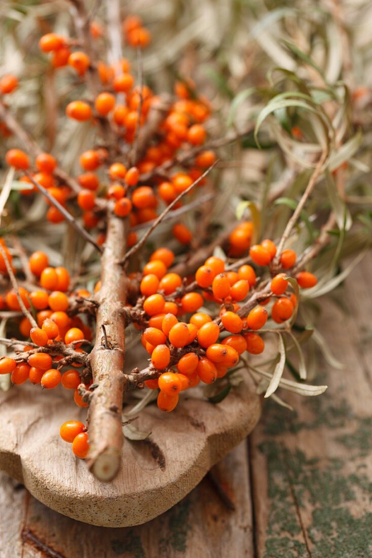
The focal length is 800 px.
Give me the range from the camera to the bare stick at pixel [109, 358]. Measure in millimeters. 283
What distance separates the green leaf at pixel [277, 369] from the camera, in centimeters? 30.6
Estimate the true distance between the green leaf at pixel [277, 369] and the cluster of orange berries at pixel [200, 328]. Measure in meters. 0.037
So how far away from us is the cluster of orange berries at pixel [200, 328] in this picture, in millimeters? 292
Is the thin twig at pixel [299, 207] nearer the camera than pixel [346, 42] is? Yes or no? yes
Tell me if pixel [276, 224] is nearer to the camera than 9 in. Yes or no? no
